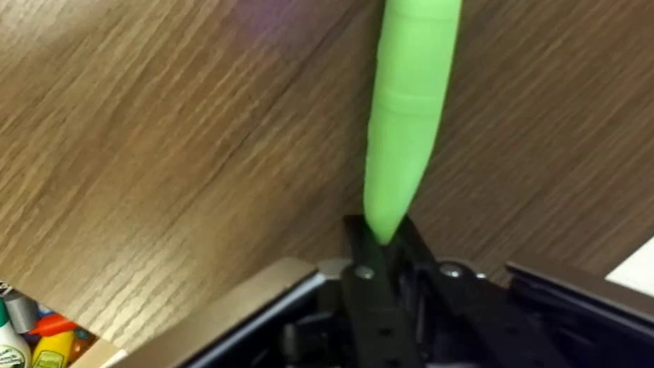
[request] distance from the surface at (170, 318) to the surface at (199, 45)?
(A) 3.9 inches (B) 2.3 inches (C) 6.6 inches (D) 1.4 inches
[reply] (A) 3.9 inches
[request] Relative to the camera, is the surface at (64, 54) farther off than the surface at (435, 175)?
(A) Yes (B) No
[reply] (B) No
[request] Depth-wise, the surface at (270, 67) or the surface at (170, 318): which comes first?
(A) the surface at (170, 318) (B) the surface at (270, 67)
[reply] (B) the surface at (270, 67)
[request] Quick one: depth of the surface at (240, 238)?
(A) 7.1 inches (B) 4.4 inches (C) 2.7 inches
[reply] (A) 7.1 inches
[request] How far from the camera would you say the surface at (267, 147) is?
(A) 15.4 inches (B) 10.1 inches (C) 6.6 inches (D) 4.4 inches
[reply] (C) 6.6 inches
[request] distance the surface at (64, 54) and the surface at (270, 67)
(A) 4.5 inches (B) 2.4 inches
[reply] (B) 2.4 inches
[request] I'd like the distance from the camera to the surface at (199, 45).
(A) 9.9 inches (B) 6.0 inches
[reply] (B) 6.0 inches
